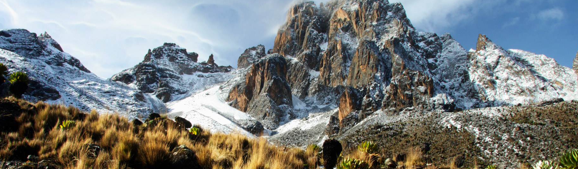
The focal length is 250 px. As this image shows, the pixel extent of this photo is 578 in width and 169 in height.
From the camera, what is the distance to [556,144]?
21.5 metres

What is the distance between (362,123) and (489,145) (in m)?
31.2

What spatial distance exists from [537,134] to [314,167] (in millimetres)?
29104

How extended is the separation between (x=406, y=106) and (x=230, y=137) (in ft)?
205

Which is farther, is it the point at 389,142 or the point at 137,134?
the point at 389,142

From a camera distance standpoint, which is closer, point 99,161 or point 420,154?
point 99,161

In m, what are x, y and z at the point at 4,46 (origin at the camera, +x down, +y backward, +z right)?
(-11.96, -78.91, -88.36)

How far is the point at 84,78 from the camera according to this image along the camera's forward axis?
8102cm

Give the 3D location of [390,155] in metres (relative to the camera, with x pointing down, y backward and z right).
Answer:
(2.53, -8.80, 3.65)

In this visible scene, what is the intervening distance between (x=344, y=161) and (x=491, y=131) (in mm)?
30996

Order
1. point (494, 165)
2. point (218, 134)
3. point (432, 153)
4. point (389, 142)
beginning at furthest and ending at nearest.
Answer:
point (389, 142), point (432, 153), point (494, 165), point (218, 134)

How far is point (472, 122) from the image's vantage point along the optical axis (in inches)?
1227

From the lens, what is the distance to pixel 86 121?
7.06m

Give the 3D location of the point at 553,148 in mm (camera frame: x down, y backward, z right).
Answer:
(5599, -21093, 23206)

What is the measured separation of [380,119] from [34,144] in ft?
172

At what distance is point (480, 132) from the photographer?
92.6ft

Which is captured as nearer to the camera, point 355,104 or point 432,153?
point 432,153

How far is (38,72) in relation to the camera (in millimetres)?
53708

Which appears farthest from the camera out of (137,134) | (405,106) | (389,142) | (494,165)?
(405,106)

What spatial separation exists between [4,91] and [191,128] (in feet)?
74.0

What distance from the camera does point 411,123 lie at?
3925 cm

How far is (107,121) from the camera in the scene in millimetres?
7278

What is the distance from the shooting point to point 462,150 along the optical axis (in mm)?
26047
